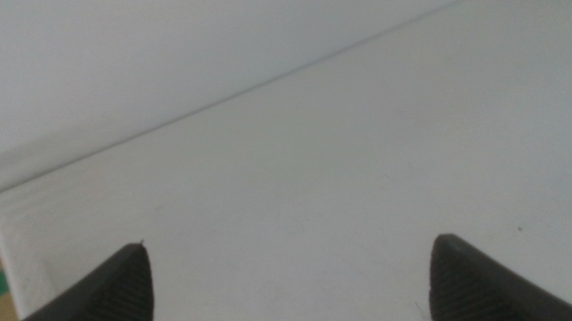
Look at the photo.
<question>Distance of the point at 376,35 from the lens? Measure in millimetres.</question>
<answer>698 millimetres.</answer>
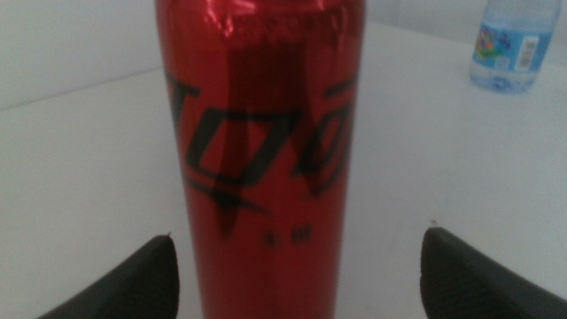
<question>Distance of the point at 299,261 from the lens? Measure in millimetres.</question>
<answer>225 millimetres.</answer>
